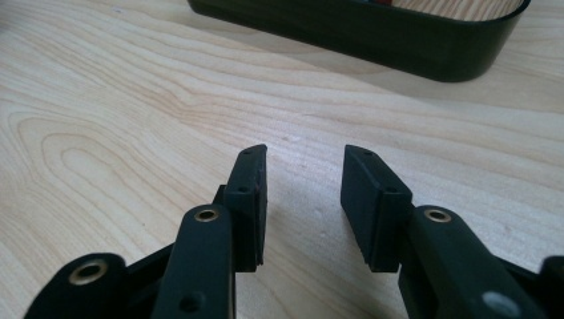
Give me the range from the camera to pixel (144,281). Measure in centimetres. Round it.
About 6 cm from the camera.
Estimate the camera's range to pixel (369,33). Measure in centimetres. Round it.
Roughly 13 cm.
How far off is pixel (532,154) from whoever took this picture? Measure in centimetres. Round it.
Depth: 11 cm.
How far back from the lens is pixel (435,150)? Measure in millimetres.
115 mm, roughly.
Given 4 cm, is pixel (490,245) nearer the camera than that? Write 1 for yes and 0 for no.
0
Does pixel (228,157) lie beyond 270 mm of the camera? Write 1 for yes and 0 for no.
0
